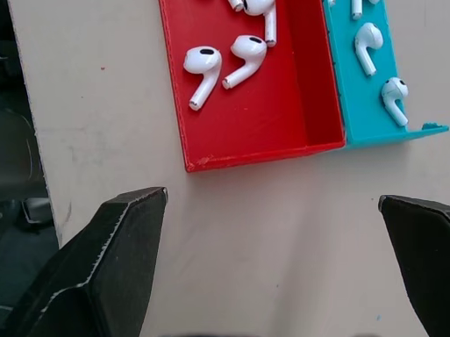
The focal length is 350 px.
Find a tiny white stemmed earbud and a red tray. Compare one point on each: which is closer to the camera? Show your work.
Tiny white stemmed earbud: pixel (203, 60), depth ≈ 16.1 cm
Red tray: pixel (282, 114), depth ≈ 18.6 cm
Comparison: 16.1 < 18.6
Closer: tiny white stemmed earbud
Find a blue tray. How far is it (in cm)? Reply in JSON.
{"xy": [369, 125], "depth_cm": 20.7}
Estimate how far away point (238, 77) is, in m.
0.173
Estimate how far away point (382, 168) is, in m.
0.213
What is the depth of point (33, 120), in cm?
14.7
